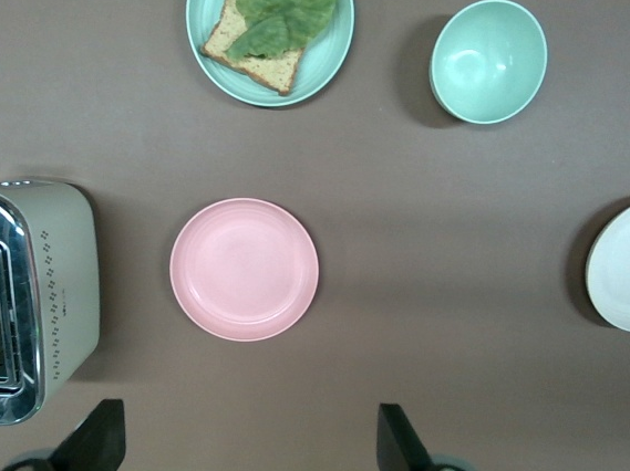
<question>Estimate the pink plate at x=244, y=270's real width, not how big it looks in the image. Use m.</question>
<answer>I'd say 0.201 m.</answer>
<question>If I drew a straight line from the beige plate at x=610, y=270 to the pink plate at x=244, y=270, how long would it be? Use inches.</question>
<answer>Roughly 19.8 in in a straight line.</answer>
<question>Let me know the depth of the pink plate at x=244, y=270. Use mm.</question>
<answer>Around 596 mm.</answer>
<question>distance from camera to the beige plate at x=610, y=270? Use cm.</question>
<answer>58.4 cm, roughly.</answer>
